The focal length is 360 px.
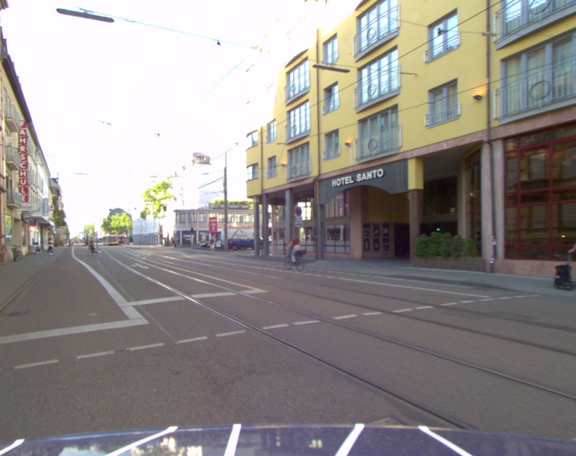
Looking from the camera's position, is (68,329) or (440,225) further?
(440,225)

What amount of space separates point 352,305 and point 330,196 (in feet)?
45.0

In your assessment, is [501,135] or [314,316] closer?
[314,316]

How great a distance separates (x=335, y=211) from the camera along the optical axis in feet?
86.2

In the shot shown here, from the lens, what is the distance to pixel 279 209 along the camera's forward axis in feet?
100

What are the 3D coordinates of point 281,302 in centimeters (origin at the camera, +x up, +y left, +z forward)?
(-186, 21, 900)

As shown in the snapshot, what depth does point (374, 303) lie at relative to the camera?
9152 millimetres

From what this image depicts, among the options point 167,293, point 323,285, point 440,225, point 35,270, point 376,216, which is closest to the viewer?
point 167,293

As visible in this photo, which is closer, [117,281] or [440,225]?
[117,281]

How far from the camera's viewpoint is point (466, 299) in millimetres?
10116

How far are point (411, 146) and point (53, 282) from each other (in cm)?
1646

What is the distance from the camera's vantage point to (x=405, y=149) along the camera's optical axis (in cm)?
1747

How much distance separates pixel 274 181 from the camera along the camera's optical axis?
27.6 metres

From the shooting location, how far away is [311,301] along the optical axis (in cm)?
934

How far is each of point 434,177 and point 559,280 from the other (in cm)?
1309

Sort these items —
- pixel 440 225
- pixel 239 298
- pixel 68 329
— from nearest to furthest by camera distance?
1. pixel 68 329
2. pixel 239 298
3. pixel 440 225

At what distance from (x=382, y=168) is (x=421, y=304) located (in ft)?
35.5

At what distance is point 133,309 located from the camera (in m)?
8.30

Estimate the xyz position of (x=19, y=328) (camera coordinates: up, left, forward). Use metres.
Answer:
(-2.03, 5.43, 6.56)

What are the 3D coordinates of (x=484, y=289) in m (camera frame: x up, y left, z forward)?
(-1.89, -5.85, 11.90)

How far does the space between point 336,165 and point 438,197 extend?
9.65 metres

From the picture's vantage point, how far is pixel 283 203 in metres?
31.9

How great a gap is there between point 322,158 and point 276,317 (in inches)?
643
